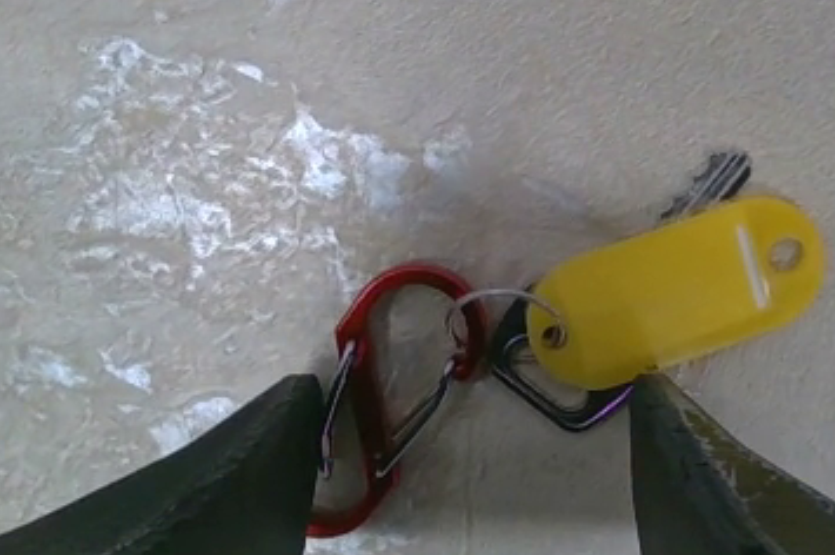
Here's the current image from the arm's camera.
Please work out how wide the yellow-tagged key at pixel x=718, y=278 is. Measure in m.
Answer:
The physical width of the yellow-tagged key at pixel x=718, y=278 comes out to 0.021 meters.
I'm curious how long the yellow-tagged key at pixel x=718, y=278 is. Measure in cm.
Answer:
The longest visible dimension of the yellow-tagged key at pixel x=718, y=278 is 5.0 centimeters.
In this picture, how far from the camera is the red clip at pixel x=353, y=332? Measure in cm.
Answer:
Along the camera's viewing axis, the red clip at pixel x=353, y=332 is 15.1 centimeters out.
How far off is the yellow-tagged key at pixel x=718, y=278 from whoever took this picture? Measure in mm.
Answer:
Seen from the camera, the yellow-tagged key at pixel x=718, y=278 lies at a depth of 147 millimeters.
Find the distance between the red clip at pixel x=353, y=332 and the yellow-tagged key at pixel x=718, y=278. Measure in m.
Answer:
In the real scene, the red clip at pixel x=353, y=332 and the yellow-tagged key at pixel x=718, y=278 are separated by 0.060 meters, point to point.
